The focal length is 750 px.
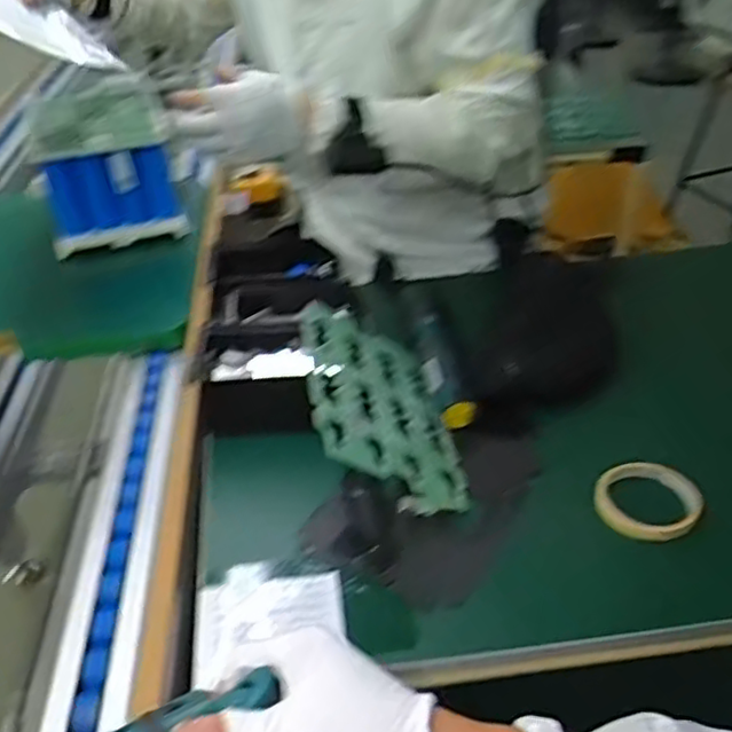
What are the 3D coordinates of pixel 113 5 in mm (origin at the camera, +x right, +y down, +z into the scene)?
(-348, -495, 1083)

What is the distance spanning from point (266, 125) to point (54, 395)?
97.1 cm

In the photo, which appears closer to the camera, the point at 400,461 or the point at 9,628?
the point at 400,461

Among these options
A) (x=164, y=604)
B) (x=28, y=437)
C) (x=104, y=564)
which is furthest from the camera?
(x=28, y=437)

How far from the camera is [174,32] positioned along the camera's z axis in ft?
3.88

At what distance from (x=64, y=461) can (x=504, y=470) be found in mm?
1001

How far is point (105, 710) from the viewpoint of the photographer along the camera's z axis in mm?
522

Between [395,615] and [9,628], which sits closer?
[395,615]

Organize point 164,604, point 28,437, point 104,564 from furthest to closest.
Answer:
point 28,437
point 104,564
point 164,604

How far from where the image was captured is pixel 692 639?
1.915 feet

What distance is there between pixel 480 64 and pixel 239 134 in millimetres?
287

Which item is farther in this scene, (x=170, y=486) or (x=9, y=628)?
(x=9, y=628)

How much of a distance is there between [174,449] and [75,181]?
509 mm

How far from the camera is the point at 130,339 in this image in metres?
1.25

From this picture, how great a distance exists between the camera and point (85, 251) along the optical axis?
1.12m

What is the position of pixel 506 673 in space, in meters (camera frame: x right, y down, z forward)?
(0.111, 0.242, 0.575)

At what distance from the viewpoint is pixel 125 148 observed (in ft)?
3.47

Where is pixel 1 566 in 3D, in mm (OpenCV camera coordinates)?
(-830, 457, 1681)

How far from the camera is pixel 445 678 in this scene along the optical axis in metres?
0.57

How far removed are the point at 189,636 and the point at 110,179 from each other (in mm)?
707

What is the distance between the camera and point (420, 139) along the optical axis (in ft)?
3.11

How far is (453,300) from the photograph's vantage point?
3.180ft

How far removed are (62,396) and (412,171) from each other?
1.01 meters
